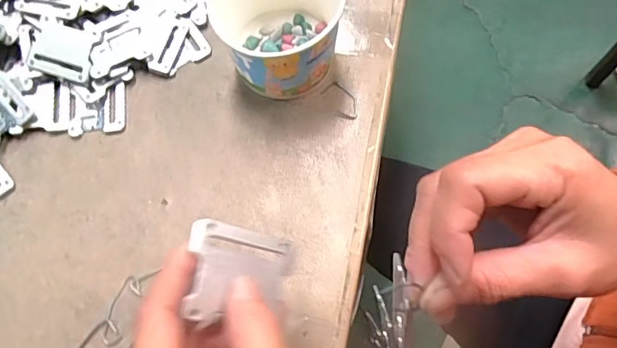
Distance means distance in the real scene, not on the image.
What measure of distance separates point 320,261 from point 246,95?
14.6 cm

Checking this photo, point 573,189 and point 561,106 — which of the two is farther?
point 561,106

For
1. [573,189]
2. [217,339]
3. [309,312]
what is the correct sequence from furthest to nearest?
[309,312] > [217,339] > [573,189]

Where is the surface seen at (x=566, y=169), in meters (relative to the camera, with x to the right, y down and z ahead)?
(0.095, -0.002, 0.183)

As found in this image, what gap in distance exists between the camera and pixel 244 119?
389 mm

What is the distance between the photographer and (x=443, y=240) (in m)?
0.185

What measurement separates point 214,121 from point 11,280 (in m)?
0.183

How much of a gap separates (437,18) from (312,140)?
1124 millimetres

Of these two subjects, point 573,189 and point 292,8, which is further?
point 292,8

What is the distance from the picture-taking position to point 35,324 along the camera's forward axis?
34.0 cm

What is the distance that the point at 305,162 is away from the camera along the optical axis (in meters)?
0.374

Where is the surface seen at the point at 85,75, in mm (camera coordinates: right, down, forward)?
(-176, -78, 392)

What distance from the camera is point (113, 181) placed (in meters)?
0.376

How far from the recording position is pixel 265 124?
0.388 metres

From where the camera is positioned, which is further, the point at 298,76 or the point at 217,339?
the point at 298,76

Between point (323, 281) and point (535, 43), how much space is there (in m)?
1.252

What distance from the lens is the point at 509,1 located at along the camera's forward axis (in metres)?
1.384

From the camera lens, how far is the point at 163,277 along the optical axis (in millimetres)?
202

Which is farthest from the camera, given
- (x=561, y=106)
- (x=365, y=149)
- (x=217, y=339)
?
(x=561, y=106)

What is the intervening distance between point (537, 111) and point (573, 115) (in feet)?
0.296

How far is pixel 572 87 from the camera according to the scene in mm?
1311

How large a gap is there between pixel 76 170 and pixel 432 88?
1.042 metres

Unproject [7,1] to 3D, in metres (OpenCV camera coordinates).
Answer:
(-0.239, -0.137, 0.395)
